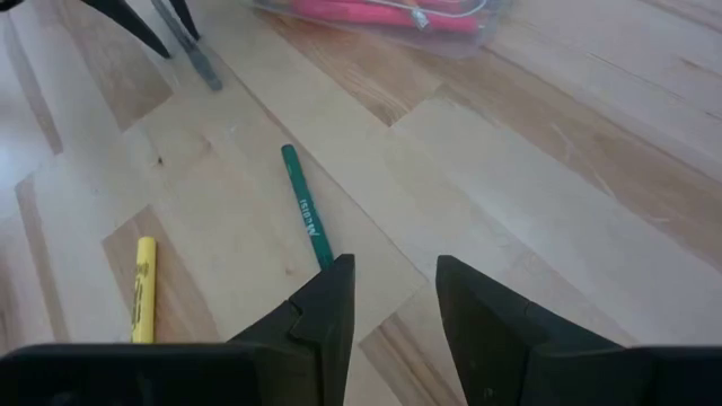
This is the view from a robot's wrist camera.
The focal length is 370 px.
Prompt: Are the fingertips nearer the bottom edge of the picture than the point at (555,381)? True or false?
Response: False.

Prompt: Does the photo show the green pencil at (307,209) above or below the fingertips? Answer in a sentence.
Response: In the photo, the green pencil at (307,209) is above the fingertips.

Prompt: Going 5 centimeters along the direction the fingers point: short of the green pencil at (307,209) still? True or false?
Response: True.

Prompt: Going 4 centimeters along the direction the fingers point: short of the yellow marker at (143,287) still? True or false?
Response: True.

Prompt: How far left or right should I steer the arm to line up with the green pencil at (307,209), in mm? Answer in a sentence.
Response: The lateral offset of the green pencil at (307,209) from the gripper fingertips is 41 millimeters to the left.

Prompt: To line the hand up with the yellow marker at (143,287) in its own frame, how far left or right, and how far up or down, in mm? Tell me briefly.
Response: Shift 129 millimeters to the left and 54 millimeters down.

